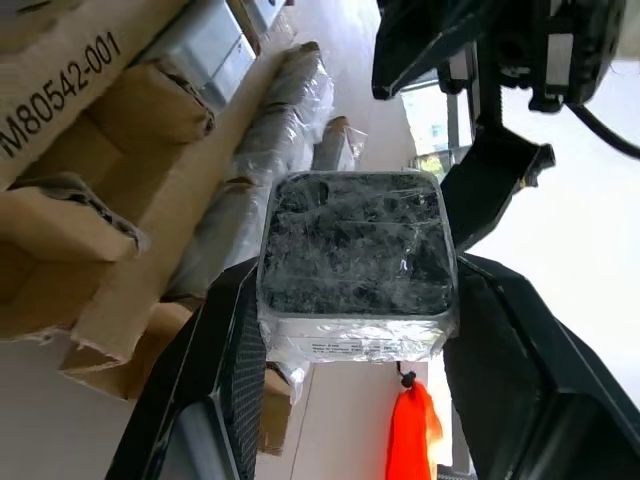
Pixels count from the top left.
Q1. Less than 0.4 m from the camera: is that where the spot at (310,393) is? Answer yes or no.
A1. Yes

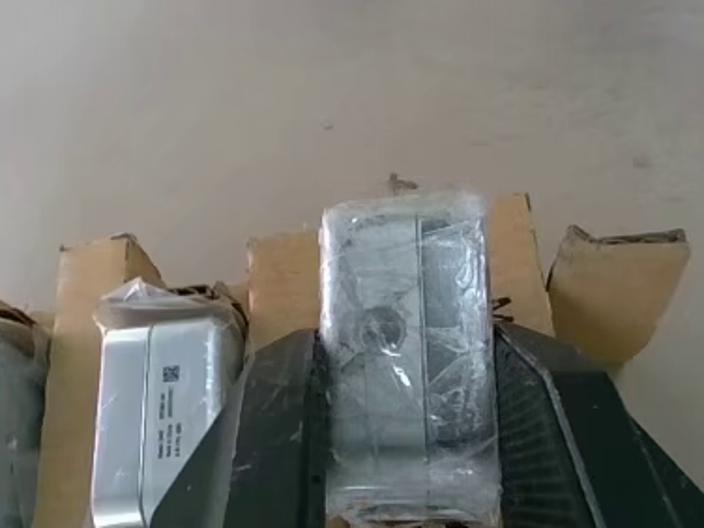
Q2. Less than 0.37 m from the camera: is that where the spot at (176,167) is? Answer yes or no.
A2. Yes

